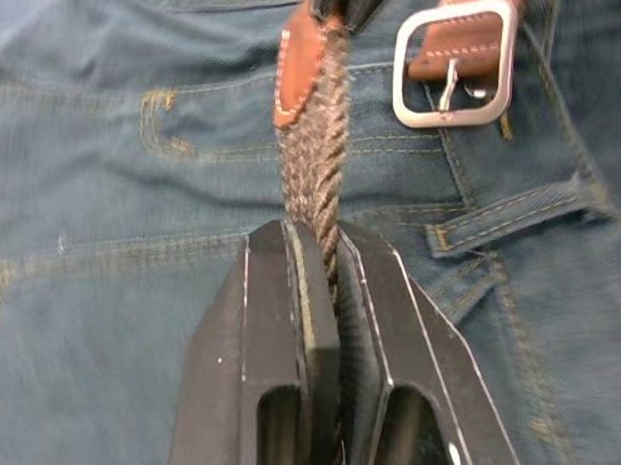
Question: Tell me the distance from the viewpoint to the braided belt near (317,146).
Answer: Roughly 8.8 cm from the viewpoint.

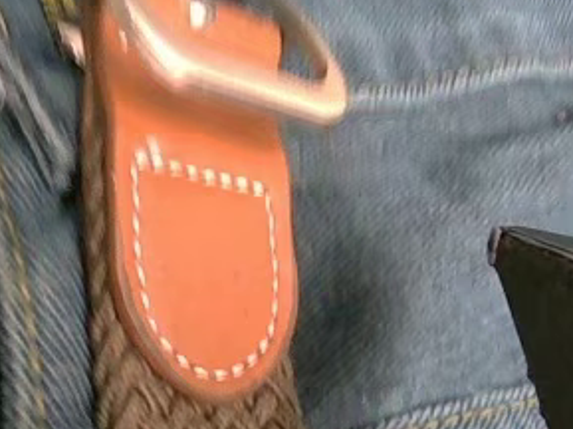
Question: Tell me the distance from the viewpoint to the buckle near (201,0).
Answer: Roughly 11.7 cm from the viewpoint.

